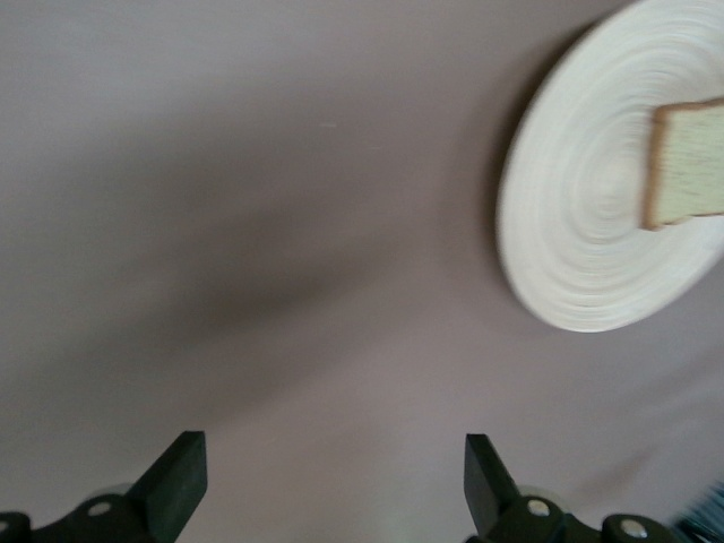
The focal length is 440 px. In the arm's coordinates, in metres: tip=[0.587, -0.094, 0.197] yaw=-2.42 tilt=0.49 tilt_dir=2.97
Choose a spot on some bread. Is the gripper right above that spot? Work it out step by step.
Bread: at (684, 183)
Where the gripper would land: (267, 248)
Offset right in the image ≈ 0.390 m
Offset up in the image ≈ 0.019 m
Image right, in the arm's axes = (cos(yaw), sin(yaw)) = (cos(-2.42), sin(-2.42)) = (-0.751, -0.661)
Image up, in the arm's axes = (-sin(yaw), cos(yaw)) = (0.661, -0.751)
Move = offset right × image right + offset up × image up = 0.390 × (-0.751, -0.661) + 0.019 × (0.661, -0.751) = (-0.280, -0.272) m
New position = tip + move = (0.587, -0.094) + (-0.280, -0.272) = (0.307, -0.366) m
Distance to move = √((-0.280)² + (-0.272)²) = 0.390 m
Lined up (within 0.02 m)? 0.390 ≥ 0.02, so no
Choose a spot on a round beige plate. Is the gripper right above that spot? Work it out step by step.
Round beige plate: at (584, 268)
Where the gripper would land: (267, 248)
Offset right in the image ≈ 0.300 m
Offset up in the image ≈ -0.059 m
Image right, in the arm's axes = (cos(yaw), sin(yaw)) = (cos(-2.42), sin(-2.42)) = (-0.751, -0.661)
Image up, in the arm's axes = (-sin(yaw), cos(yaw)) = (0.661, -0.751)
Move = offset right × image right + offset up × image up = 0.300 × (-0.751, -0.661) + (-0.059) × (0.661, -0.751) = (-0.264, -0.154) m
New position = tip + move = (0.587, -0.094) + (-0.264, -0.154) = (0.323, -0.248) m
Distance to move = √((-0.264)² + (-0.154)²) = 0.306 m
Lined up (within 0.02 m)? 0.306 ≥ 0.02, so no
